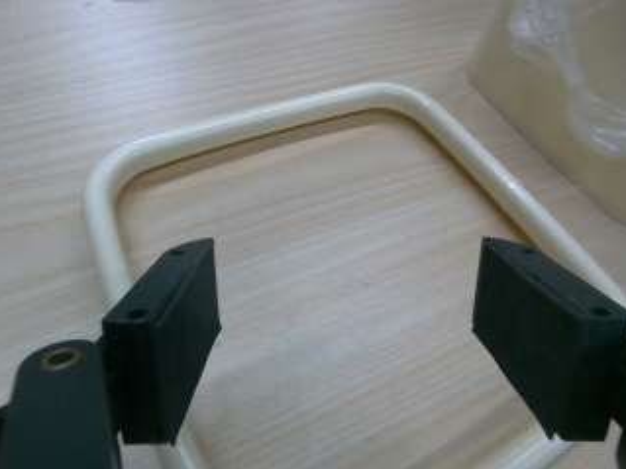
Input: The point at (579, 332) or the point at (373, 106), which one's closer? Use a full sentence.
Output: Of the two, the point at (373, 106) and the point at (579, 332), the one nearest the camera is the point at (579, 332).
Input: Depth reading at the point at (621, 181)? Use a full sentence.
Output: The camera depth at the point at (621, 181) is 18.9 centimeters.
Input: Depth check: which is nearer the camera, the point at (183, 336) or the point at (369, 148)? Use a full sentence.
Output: In the depth comparison of the point at (183, 336) and the point at (369, 148), the closer one is the point at (183, 336).
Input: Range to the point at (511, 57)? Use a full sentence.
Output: The point at (511, 57) lies at roughly 21.4 centimeters from the camera.
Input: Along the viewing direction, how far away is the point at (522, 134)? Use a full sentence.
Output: The point at (522, 134) is at a depth of 22.2 centimeters.
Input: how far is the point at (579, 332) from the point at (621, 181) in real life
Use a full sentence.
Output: The real-world distance between the point at (621, 181) and the point at (579, 332) is approximately 16.0 centimeters.
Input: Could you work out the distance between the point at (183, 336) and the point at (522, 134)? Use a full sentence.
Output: A straight line from the point at (183, 336) to the point at (522, 134) would be 20.9 centimeters long.
